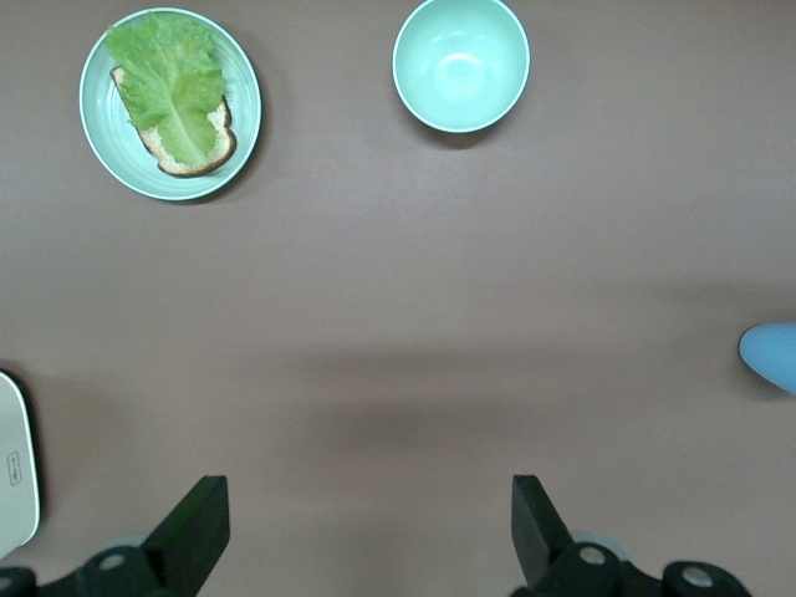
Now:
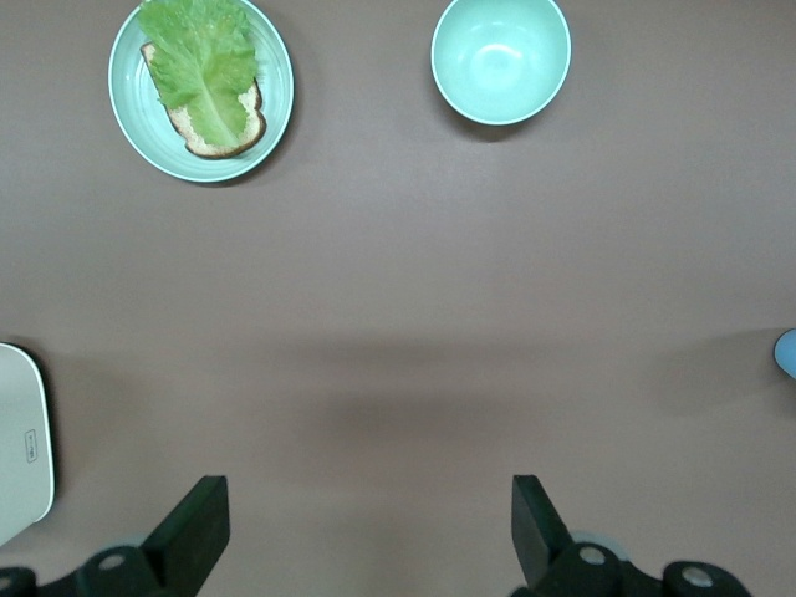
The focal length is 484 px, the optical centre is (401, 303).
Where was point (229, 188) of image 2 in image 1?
[202, 205]
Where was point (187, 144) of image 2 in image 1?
[159, 164]
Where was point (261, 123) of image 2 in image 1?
[232, 140]
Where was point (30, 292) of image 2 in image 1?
[10, 316]
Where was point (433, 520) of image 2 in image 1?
[419, 528]
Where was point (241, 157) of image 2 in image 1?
[213, 174]
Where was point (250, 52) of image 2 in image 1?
[217, 72]
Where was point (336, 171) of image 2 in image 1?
[307, 184]
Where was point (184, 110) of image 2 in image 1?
[155, 130]
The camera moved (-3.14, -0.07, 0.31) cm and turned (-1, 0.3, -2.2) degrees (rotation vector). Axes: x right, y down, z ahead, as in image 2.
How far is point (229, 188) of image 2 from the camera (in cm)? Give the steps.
Match in image 1: (202, 205)
Lens distortion: small
Without the rotation = (202, 205) rotated by (1, -0.3, 2.2) degrees = (202, 188)
Shift in x = 202 - 229 = -27 px
Pixels from centre = 202 - 401 = -199 px
Depth = (focal length * move right - pixels from centre * move ahead) / shift = (484 * (-3.14) - (-199) * 0.31) / (-27) = (-1519.76 - (-61.69)) / (-27) = -1458.07 / (-27) = 54.0 cm
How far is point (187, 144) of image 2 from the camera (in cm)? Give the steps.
Match in image 1: (159, 164)
Lens distortion: small
Without the rotation = (159, 164) rotated by (1, -0.3, 2.2) degrees = (160, 145)
Shift in x = 160 - 187 = -27 px
Pixels from centre = 160 - 401 = -241 px
Depth = (focal length * move right - pixels from centre * move ahead) / shift = (484 * (-3.14) - (-241) * 0.31) / (-27) = (-1519.76 - (-74.71)) / (-27) = -1445.05 / (-27) = 53.5 cm
